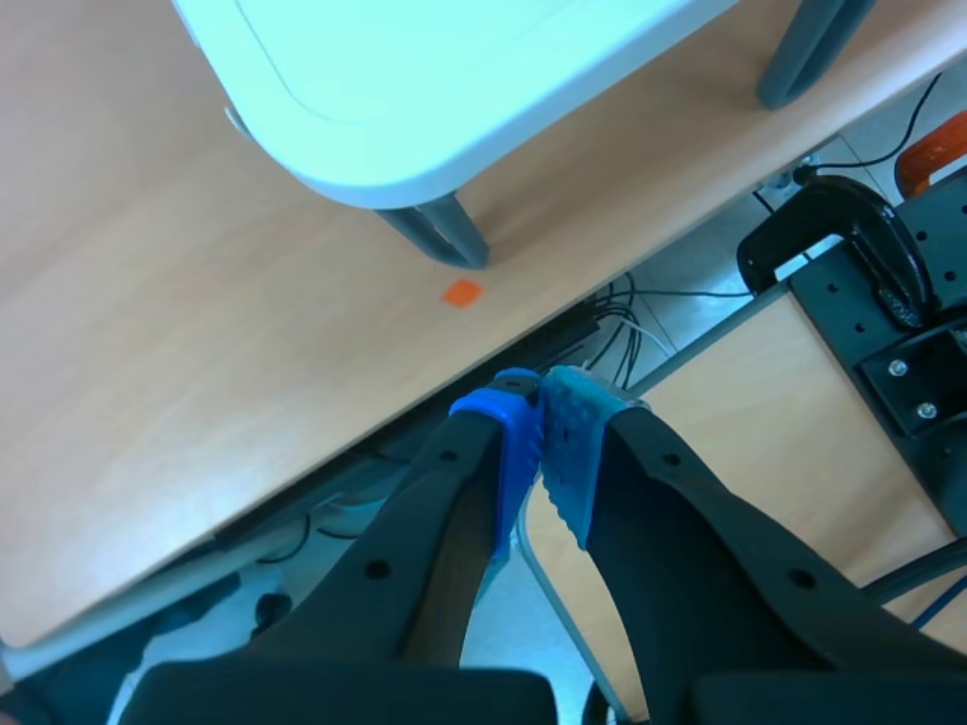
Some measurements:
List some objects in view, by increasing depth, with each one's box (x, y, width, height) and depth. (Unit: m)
white plastic stool: [174, 0, 562, 267]; 0.206 m
black metal clamp: [737, 171, 230, 365]; 0.366 m
orange square sticker: [443, 279, 41, 29]; 0.439 m

